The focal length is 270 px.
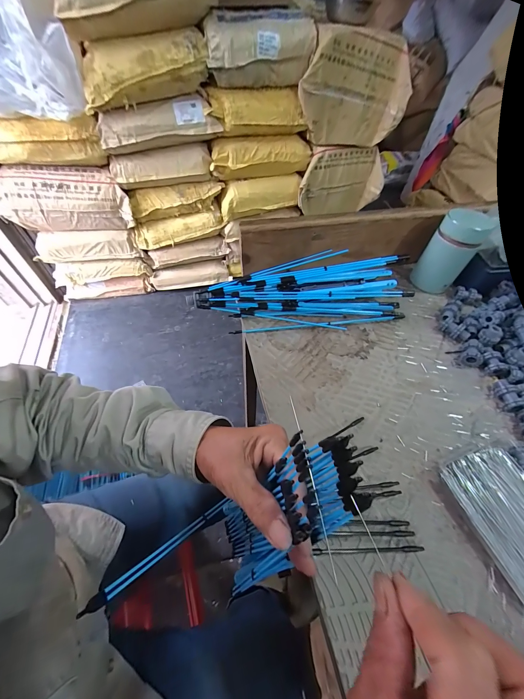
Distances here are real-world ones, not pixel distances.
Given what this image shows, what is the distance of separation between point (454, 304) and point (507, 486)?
25.6cm

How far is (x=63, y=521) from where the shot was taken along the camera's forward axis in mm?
383

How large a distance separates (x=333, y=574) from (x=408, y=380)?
235 millimetres

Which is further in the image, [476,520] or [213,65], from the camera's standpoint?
[213,65]

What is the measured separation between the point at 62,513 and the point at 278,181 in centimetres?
131.5

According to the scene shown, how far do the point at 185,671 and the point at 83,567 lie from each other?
0.581 ft

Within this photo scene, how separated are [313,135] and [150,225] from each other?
0.780m

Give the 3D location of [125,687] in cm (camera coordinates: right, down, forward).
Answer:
(-15.7, 38.7, 31.2)

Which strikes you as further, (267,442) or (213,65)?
(213,65)

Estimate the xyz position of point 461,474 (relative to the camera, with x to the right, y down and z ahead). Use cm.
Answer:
(20.8, 13.0, 28.3)

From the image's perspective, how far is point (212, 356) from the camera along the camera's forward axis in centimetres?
125.1

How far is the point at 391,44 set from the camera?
918 millimetres

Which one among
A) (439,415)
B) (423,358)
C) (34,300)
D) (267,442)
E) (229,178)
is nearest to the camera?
(267,442)

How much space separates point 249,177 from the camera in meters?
1.165

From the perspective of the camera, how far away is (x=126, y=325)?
4.390ft

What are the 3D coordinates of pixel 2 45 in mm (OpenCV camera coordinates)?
(-762, -892, 798)

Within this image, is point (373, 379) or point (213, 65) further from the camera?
point (213, 65)

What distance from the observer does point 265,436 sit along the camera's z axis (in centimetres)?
21.6

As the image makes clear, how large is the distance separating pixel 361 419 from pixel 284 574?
0.623 m

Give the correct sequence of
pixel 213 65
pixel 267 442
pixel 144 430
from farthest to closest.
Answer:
pixel 213 65 → pixel 144 430 → pixel 267 442

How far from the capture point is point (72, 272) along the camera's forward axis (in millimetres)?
1232

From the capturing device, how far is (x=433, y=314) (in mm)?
431

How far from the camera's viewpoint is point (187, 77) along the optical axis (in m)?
0.900
